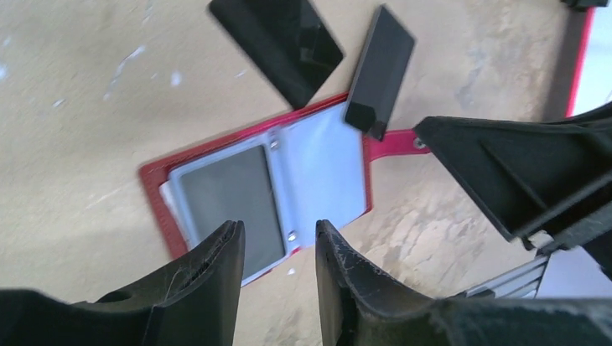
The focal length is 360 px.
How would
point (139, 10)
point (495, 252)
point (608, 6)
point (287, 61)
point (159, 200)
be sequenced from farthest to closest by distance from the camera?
point (495, 252) → point (608, 6) → point (287, 61) → point (159, 200) → point (139, 10)

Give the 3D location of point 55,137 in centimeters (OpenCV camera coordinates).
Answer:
(-11.2, -1.6, 15.7)

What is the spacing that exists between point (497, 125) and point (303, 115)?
112 mm

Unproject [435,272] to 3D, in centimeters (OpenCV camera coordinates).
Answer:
(14.9, 11.5, 42.0)

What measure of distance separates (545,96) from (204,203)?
44.6cm

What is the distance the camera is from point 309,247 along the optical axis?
280 millimetres

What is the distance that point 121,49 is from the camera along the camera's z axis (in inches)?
6.39

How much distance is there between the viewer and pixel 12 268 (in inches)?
6.43

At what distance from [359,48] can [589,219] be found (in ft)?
0.54

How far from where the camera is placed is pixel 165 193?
19.4 cm

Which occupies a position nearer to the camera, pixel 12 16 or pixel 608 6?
pixel 12 16

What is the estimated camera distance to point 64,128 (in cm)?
15.8

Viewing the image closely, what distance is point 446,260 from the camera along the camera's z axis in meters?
0.43

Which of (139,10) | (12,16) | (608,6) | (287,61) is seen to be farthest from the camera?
(608,6)

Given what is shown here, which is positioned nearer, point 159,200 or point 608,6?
point 159,200

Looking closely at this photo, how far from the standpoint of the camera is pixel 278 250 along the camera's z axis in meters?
0.25

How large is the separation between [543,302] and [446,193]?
1.203ft

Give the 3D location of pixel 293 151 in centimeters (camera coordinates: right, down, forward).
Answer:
(-0.9, -1.4, 23.2)

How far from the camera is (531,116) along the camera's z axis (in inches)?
17.39

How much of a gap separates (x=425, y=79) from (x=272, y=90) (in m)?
0.15

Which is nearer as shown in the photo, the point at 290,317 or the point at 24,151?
the point at 24,151

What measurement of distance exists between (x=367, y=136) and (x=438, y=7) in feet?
0.39

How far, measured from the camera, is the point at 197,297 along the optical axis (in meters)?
0.07
